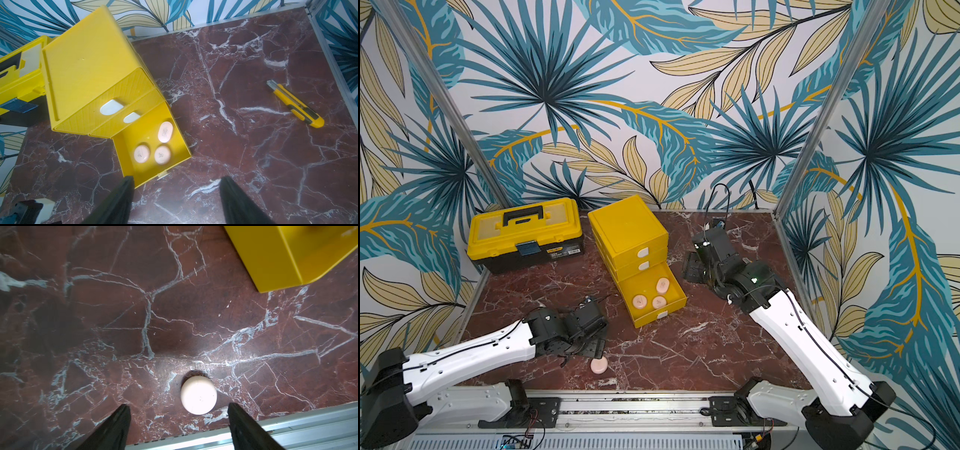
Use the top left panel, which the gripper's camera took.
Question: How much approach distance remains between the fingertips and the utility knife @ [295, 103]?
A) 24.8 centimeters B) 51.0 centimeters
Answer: A)

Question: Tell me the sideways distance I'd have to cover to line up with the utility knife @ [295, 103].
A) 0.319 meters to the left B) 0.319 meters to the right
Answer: B)

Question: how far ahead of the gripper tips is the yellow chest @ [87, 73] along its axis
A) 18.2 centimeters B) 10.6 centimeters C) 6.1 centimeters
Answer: A)

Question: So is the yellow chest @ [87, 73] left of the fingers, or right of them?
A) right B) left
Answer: B)

